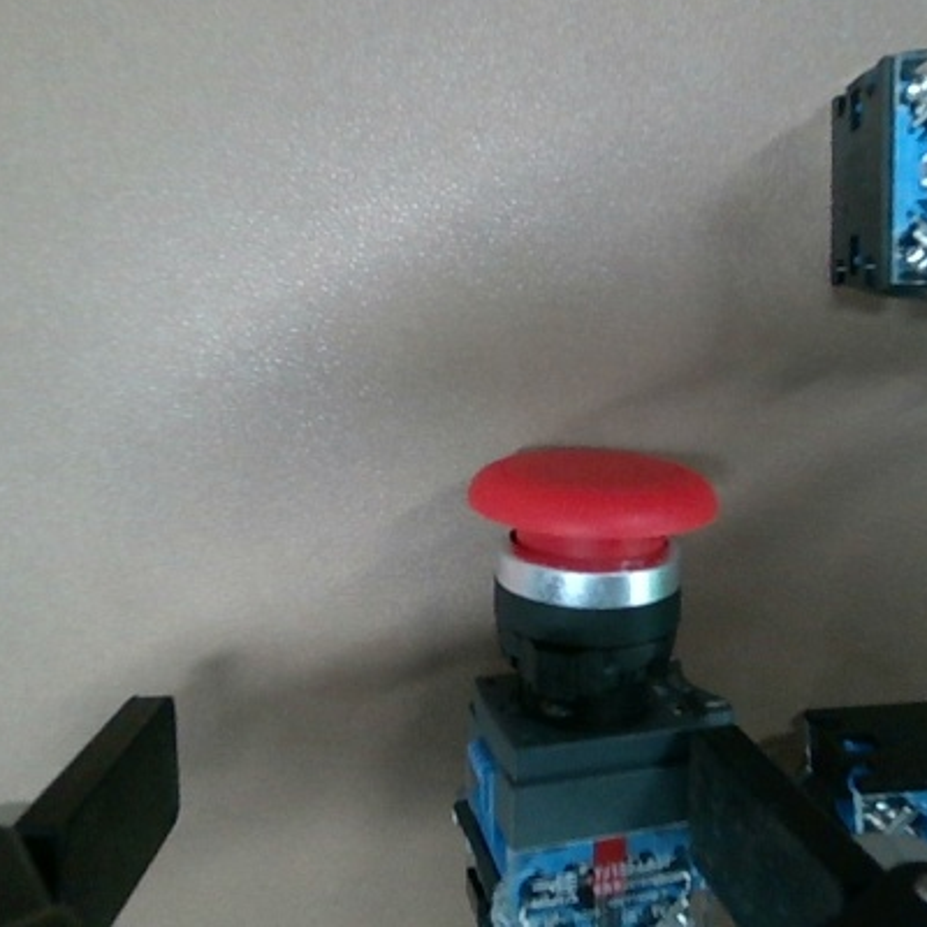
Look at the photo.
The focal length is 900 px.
Query: How much should the hand move in the plane normal to the approach direction to point right at the red-capped button @ (589, 603)?
Result: The move is 2.4 cm right and 3.2 cm up.
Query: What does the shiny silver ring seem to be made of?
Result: Metal, by the look of it
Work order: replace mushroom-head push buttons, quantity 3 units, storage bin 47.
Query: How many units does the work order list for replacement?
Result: The work order lists 3 units for replacement.
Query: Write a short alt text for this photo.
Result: A red mushroom-shaped push button on a black and blue base stands on a plain beige-grey surface between dark gripper fingers.
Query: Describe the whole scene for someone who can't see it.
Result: A push button with a wide red cap, a silver collar and a black and blue body sits on a plain beige-grey surface, with dark gripper fingers at the lower left and lower right. Parts of other black and blue components show at the right edge. Soft shadows fall across the surface, and a patch of light shines on it toward the upper left.
